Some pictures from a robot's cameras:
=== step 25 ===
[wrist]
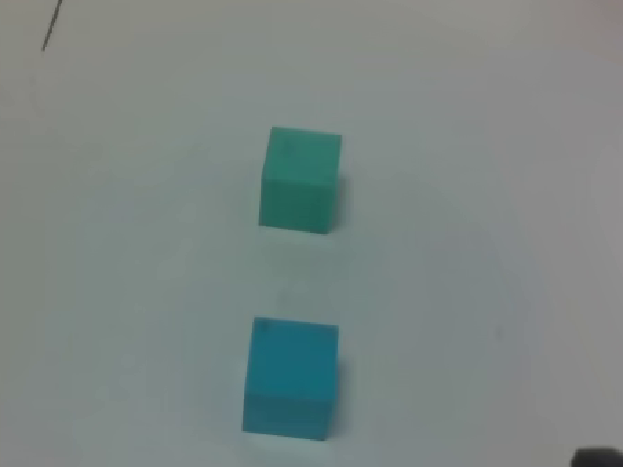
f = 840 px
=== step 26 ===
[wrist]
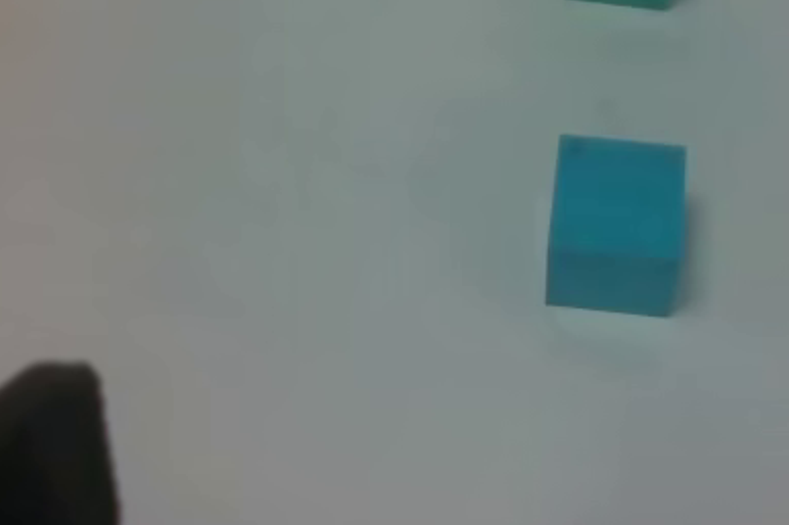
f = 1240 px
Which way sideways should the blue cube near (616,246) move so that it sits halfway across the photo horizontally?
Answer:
left
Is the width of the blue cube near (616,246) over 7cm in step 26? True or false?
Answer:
false
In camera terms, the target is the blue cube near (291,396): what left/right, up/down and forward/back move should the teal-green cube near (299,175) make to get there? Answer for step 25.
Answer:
1.1cm left; 11.2cm down; 8.6cm back
